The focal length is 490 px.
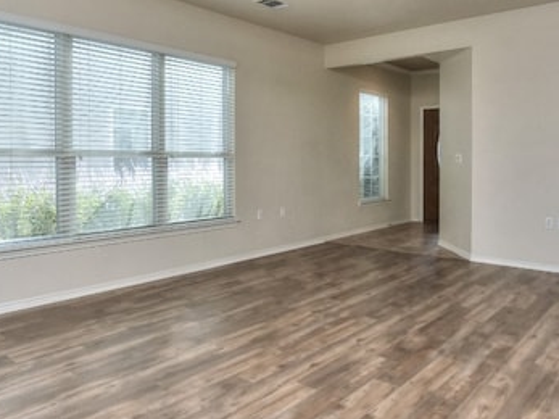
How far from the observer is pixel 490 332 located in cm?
330

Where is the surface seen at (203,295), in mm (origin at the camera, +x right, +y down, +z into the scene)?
(-646, 741, 4380)

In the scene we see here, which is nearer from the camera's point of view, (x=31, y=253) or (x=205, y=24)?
(x=31, y=253)

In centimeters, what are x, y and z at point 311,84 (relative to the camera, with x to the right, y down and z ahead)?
(46, -173, 656)

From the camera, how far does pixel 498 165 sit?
5244 mm

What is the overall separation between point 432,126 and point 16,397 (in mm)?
7377

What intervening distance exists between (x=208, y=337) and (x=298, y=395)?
1021 mm

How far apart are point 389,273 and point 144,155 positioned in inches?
107

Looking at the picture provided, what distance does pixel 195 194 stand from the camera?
536 cm

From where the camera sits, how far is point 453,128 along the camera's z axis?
19.4 feet

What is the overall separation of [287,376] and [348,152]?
16.2 feet

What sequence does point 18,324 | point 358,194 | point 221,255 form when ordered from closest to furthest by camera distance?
point 18,324 < point 221,255 < point 358,194

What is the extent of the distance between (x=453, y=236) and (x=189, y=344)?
401cm

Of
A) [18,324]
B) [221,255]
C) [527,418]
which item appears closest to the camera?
[527,418]

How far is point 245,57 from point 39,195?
275cm

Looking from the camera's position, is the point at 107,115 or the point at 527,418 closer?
the point at 527,418

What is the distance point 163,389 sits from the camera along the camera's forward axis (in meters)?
2.65

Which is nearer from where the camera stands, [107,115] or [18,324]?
[18,324]

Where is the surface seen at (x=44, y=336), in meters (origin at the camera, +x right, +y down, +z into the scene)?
(-1.57, 0.84, 3.47)

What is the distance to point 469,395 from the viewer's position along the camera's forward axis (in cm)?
245

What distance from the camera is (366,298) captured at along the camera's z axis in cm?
416

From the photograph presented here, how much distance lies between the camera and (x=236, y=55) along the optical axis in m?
5.55

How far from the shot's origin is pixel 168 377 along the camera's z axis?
110 inches
